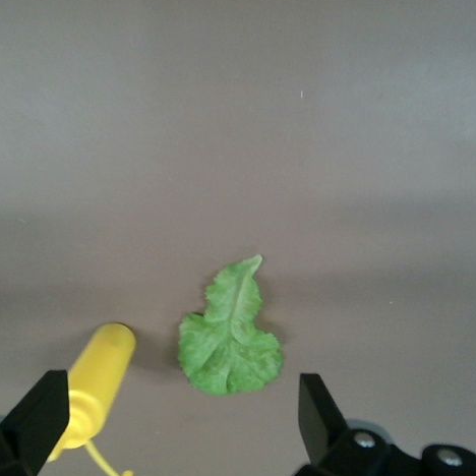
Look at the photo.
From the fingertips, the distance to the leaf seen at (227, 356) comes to 28.3 centimeters.
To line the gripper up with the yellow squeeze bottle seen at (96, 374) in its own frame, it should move 9.0 centimeters to the left and 8.0 centimeters down.
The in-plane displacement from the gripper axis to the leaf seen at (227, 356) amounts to 2.9 centimeters to the right and 10.2 centimeters down.
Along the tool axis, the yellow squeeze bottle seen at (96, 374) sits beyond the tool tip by 17.1 centimeters.
